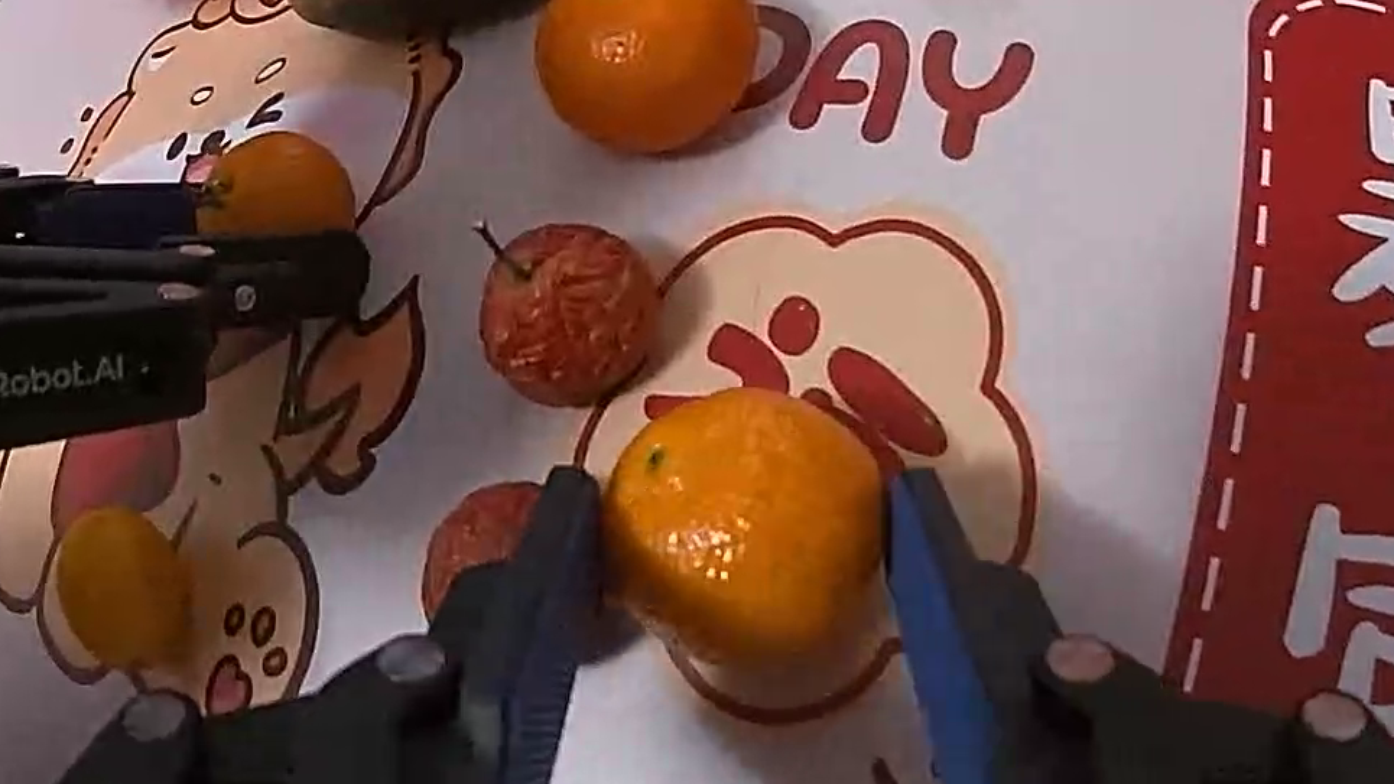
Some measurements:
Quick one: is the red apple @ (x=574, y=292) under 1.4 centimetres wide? No
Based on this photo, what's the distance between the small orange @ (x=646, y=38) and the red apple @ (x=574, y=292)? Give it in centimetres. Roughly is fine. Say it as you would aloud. Five centimetres
